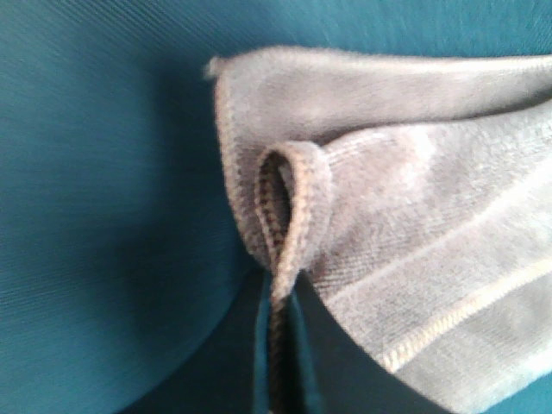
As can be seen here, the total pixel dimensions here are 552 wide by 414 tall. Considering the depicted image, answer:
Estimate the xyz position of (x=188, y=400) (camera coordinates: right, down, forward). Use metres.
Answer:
(-0.012, 0.030, 0.061)

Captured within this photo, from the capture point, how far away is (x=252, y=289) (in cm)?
10.2

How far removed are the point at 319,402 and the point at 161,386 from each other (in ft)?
0.08

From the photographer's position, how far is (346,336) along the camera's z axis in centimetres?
8.3

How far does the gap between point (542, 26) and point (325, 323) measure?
0.17 metres

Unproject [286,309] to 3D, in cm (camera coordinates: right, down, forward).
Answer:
(0.3, 2.7, 9.7)

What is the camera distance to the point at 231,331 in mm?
84

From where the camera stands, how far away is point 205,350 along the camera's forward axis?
0.08m

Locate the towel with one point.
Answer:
(285, 224)

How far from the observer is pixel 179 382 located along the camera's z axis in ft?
0.22

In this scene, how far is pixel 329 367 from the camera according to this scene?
7.2 cm

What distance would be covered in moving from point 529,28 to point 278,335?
0.17 metres

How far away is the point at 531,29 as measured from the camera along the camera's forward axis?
0.603ft

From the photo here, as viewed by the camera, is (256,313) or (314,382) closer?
(314,382)

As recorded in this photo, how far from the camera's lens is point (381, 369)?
0.07 meters
